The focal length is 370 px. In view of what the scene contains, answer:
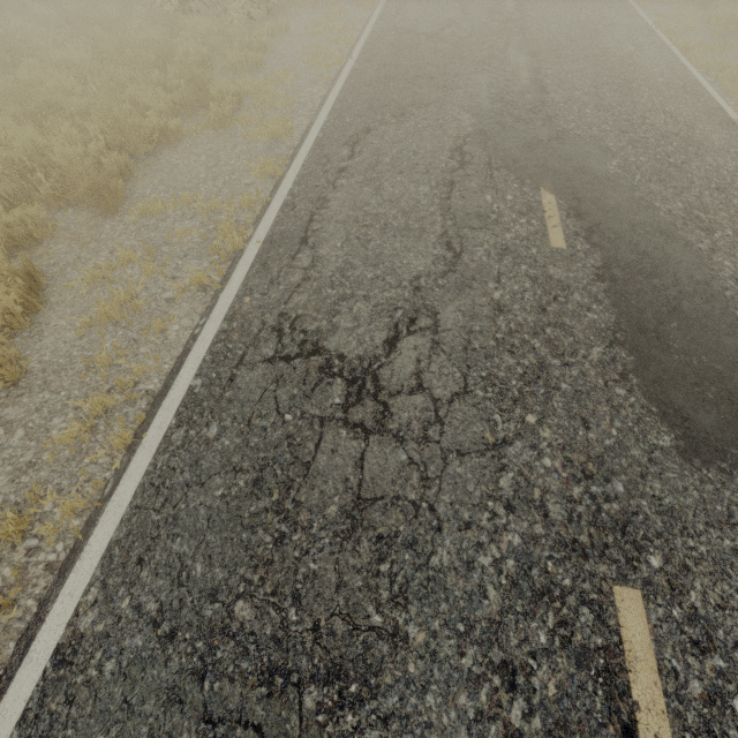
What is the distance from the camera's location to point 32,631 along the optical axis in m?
2.42

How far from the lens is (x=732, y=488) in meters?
2.76

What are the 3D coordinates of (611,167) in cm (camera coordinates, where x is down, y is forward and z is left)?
(-292, 536, -353)

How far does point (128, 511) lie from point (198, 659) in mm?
1176

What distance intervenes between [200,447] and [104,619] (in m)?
1.22

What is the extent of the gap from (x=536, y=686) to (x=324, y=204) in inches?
205

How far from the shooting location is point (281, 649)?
226 cm

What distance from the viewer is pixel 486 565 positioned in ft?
8.13

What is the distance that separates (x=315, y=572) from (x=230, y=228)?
422cm

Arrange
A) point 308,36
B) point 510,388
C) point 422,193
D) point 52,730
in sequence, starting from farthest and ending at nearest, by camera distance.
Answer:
point 308,36, point 422,193, point 510,388, point 52,730

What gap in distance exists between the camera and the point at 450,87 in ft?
23.2

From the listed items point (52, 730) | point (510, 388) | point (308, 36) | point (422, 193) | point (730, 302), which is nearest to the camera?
point (52, 730)

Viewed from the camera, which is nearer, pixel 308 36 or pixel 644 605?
pixel 644 605

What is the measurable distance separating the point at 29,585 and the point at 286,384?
230 centimetres

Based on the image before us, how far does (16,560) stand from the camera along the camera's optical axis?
2732 millimetres

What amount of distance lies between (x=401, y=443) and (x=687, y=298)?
3488 mm

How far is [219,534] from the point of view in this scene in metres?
2.65

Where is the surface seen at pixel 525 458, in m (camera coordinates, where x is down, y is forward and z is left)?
(0.70, 2.89, -1.22)

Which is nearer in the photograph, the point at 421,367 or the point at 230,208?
the point at 421,367

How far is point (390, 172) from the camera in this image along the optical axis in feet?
17.7

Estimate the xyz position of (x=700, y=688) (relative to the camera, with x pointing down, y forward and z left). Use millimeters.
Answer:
(1833, 2113, -1899)

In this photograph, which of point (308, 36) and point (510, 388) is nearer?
point (510, 388)

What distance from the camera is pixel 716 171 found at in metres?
5.40
